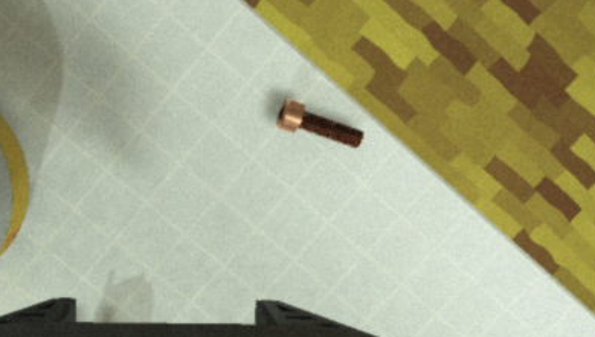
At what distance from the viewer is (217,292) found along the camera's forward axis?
23.7 centimetres

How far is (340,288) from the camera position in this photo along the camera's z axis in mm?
250

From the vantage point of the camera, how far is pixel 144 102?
22.0 centimetres

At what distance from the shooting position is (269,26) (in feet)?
0.753

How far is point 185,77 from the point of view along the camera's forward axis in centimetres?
22.3

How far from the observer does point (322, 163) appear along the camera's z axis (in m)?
0.241

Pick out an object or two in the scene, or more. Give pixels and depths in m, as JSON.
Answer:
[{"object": "bolt", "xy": [316, 124], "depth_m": 0.229}]
